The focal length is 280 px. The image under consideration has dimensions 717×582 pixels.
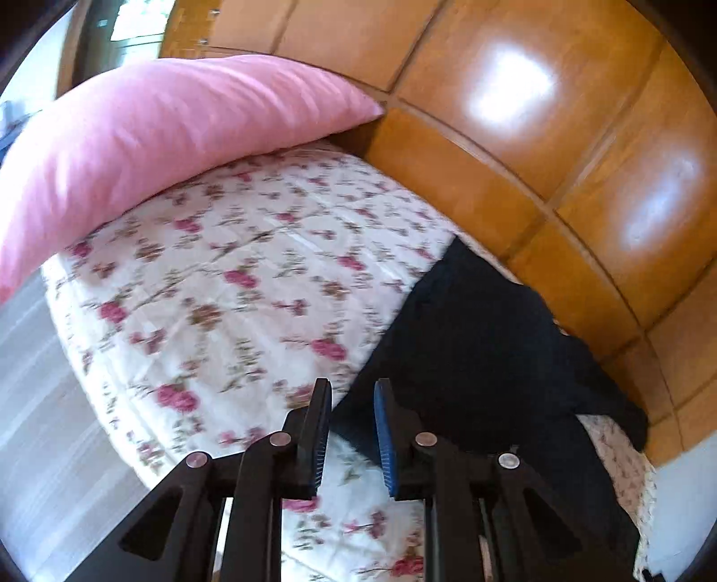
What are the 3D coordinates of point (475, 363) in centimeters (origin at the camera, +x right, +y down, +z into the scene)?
(13.4, 5.8, 28.0)

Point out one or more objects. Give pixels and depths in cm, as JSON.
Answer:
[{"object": "pink pillow", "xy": [148, 139], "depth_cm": 18.8}, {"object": "floral bedspread", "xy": [233, 287], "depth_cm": 22.9}, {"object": "glossy wooden panel wall", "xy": [560, 148], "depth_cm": 32.9}]

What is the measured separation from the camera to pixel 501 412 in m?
0.26

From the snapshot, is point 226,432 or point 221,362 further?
point 221,362

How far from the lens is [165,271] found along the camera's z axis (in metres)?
0.21

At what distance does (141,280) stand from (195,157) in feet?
0.55

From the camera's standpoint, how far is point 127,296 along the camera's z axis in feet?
0.58

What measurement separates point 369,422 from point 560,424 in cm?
29.9

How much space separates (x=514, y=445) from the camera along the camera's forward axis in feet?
0.78

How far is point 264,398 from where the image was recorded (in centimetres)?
18.6

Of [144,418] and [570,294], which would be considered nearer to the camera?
[144,418]

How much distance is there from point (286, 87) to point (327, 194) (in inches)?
7.68

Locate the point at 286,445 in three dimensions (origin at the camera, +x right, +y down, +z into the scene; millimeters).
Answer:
(-20, 40, 74)

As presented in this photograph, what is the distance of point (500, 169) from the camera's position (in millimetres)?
422

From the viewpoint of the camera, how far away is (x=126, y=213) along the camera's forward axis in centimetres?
21.7

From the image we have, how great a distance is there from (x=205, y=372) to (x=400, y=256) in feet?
0.89

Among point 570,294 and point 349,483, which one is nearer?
point 349,483

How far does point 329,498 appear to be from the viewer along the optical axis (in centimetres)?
16.3
